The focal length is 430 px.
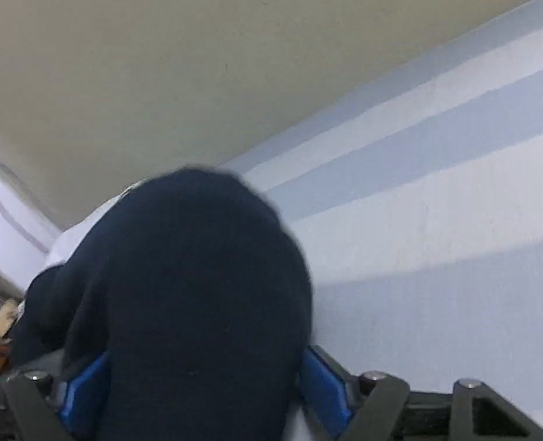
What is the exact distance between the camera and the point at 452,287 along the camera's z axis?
0.510 ft

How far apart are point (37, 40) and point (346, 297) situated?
0.514m

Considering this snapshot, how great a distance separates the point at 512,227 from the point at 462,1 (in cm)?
23.3

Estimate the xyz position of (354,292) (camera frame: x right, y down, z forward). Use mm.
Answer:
(38, 32, 195)

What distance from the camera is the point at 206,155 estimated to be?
0.539 meters

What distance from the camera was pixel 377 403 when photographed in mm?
87

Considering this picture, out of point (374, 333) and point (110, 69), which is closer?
point (374, 333)

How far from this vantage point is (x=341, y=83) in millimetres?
402

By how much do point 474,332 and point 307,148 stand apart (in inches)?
10.17

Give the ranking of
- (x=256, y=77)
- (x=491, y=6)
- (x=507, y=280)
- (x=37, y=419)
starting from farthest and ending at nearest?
(x=256, y=77) > (x=491, y=6) > (x=507, y=280) > (x=37, y=419)

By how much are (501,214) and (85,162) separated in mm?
604

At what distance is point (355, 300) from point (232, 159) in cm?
36.1

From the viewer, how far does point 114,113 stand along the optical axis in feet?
1.768

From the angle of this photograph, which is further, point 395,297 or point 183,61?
point 183,61

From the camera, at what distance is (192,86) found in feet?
1.548

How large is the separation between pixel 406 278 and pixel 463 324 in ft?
0.133

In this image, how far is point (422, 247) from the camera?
0.184m

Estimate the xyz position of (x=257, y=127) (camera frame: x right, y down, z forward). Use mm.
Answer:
(-14, -102, 480)

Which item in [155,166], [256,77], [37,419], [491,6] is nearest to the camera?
[37,419]

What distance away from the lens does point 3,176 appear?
746mm

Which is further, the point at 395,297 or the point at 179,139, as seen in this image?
the point at 179,139

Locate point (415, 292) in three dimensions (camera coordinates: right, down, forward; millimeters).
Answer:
(57, 27, 168)

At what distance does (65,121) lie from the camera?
577mm
